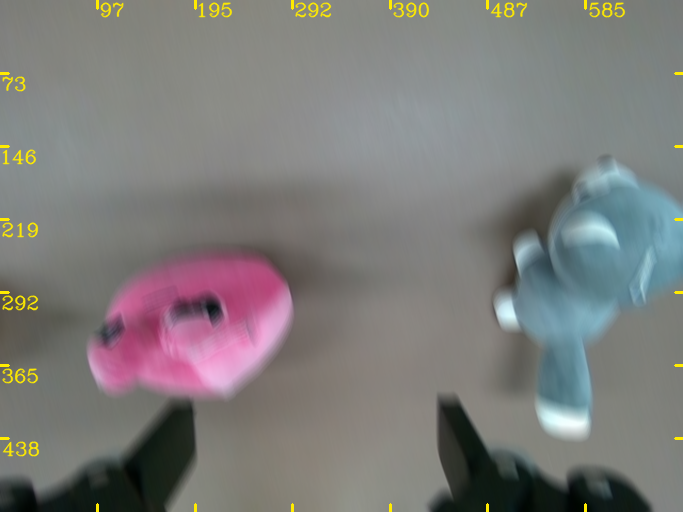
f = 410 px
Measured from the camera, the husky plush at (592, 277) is fourteen inches away.
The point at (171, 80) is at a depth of seventeen inches.
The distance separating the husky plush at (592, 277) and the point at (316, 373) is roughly thirteen inches.
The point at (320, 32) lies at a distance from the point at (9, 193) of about sixteen inches.
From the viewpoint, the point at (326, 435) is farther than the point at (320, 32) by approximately five inches.
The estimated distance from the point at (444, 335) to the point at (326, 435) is eight inches.
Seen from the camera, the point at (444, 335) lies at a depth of twenty inches.
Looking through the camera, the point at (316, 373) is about twenty-one inches away.
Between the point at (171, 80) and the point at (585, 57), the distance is eighteen inches.
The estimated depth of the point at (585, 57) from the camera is seventeen inches.
